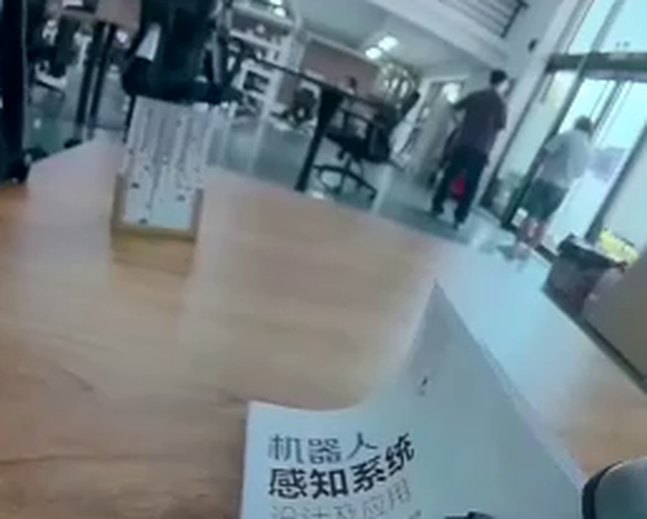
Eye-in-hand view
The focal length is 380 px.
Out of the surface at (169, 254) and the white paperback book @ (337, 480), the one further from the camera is the surface at (169, 254).
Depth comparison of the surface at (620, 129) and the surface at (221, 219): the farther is the surface at (620, 129).
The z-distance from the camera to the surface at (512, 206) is 172.3 in.
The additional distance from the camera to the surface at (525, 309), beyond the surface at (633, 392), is 7.2 in.
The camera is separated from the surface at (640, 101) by 113.7 in.
